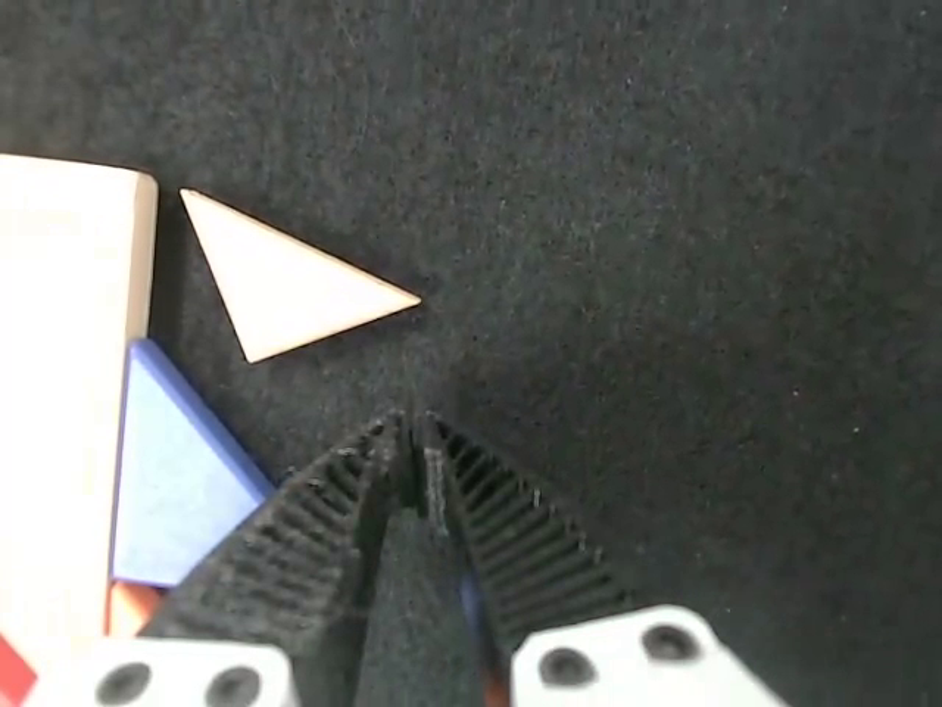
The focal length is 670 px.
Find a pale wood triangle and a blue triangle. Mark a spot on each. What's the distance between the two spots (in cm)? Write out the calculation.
Pale wood triangle: at (289, 280), depth ~ 13.0 cm
Blue triangle: at (175, 473), depth ~ 13.2 cm
Difference in the image plane ~ 4.4 cm
Depth difference = 13.2 - 13.0 = 0.2 cm
Straight-line distance = sqrt(difference in the image plane**2 + depth difference**2) = sqrt(4.4**2 + 0.2**2) = 4.4 cm
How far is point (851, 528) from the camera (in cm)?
13.9
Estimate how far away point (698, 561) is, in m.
0.140
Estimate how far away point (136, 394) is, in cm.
13.1
